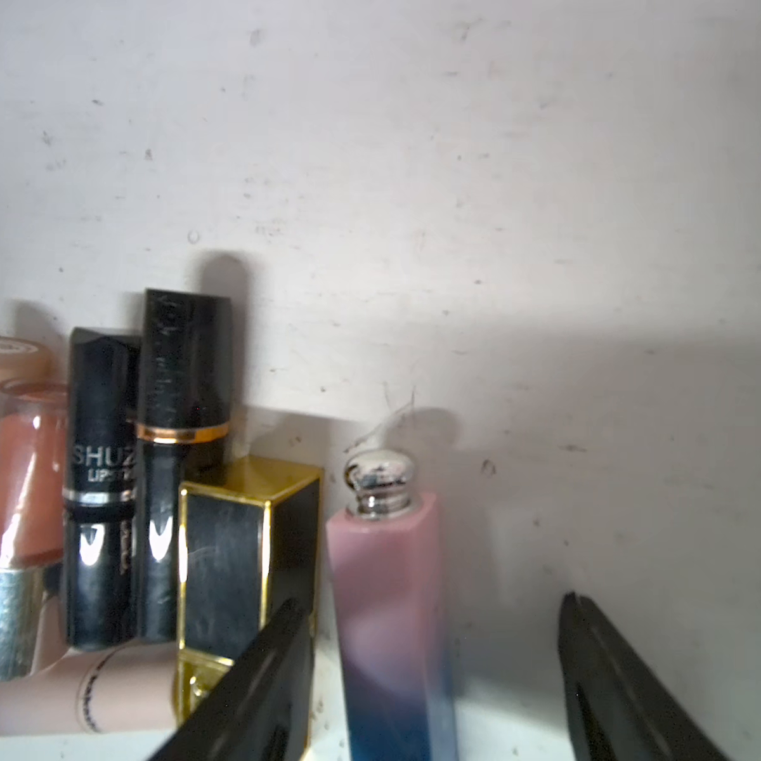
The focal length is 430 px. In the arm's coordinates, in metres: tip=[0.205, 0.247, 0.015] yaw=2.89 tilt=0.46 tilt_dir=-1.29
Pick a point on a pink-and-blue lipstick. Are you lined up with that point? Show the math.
Pink-and-blue lipstick: at (389, 593)
Spot straight below the gripper: (435, 620)
Gap right in the image ~ -0.008 m
Gap up in the image ~ 0.009 m
Image right, in the arm's axes = (cos(yaw), sin(yaw)) = (cos(2.89), sin(2.89)) = (-0.969, 0.249)
Image up, in the arm's axes = (-sin(yaw), cos(yaw)) = (-0.249, -0.969)
Move = gap right * image right + gap up * image up = -0.008 * (-0.969, 0.249) + 0.009 * (-0.249, -0.969) = (0.006, -0.011) m
Target = tip + move = (0.205, 0.247) + (0.006, -0.011) = (0.211, 0.236) m
Length of the move = sqrt(0.006**2 + (-0.011)**2) = 0.013 m
Lined up (within 0.02 m)? 0.013 < 0.02, so yes
